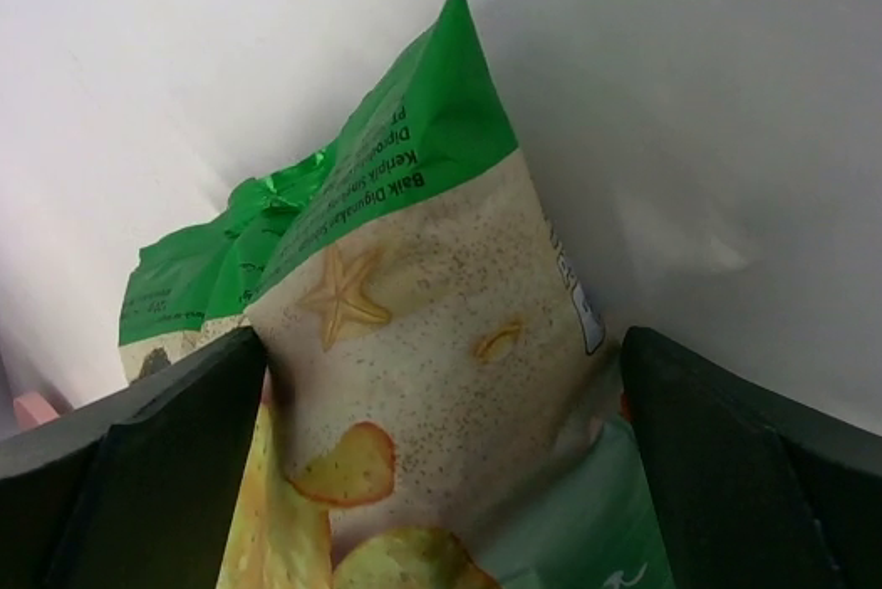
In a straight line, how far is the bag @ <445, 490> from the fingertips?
~3.9 cm
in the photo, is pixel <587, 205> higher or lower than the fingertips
higher
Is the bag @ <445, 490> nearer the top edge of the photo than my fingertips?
no
